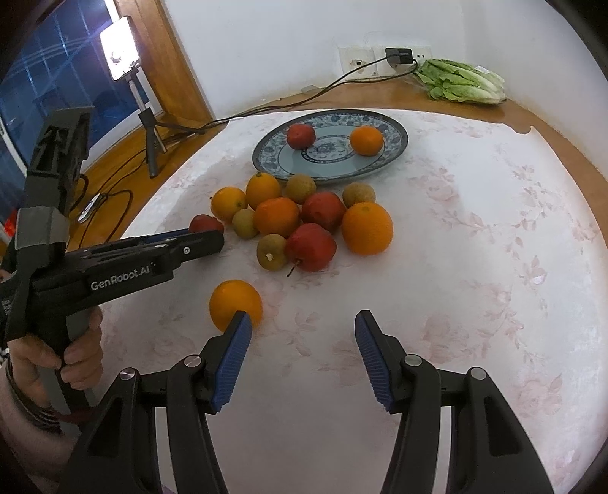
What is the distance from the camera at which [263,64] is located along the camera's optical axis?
1.271ft

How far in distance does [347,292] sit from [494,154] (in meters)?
0.251

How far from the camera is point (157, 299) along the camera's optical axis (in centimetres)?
17.9

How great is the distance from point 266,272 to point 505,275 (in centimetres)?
17.8

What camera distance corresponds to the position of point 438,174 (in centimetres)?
19.1

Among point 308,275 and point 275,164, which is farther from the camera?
point 275,164

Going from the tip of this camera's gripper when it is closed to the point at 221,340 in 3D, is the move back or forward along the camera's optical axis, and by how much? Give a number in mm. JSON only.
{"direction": "back", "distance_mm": 41}

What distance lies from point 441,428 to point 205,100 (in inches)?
24.99

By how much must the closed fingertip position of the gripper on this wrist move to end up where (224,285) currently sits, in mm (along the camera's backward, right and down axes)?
(-8, -50, -18)

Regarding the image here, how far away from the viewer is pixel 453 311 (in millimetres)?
121

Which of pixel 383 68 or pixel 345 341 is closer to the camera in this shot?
pixel 345 341

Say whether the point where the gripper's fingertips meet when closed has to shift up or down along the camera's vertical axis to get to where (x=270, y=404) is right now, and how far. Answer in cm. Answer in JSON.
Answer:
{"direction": "down", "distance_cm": 5.0}

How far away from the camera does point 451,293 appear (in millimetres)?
128

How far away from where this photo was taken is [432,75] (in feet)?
1.038

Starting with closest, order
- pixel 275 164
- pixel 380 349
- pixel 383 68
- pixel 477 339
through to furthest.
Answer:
pixel 380 349 → pixel 477 339 → pixel 275 164 → pixel 383 68

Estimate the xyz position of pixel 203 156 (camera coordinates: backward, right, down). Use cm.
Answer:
(-33.2, -16.4, -16.1)

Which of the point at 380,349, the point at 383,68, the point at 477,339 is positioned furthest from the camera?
the point at 383,68

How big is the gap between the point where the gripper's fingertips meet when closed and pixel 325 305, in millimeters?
20

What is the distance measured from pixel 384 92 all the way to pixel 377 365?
484 mm

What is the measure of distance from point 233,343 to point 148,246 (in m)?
0.077

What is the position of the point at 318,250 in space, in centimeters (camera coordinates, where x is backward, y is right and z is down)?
(-14.3, 0.8, -0.3)

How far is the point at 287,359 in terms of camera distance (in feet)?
0.425

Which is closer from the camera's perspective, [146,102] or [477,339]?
[477,339]

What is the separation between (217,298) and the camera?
0.131 metres

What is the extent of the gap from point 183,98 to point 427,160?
19.90 inches

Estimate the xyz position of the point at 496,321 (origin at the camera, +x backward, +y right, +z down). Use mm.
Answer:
(-107, 122, 42)

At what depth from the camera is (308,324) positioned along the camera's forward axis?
14.0 cm
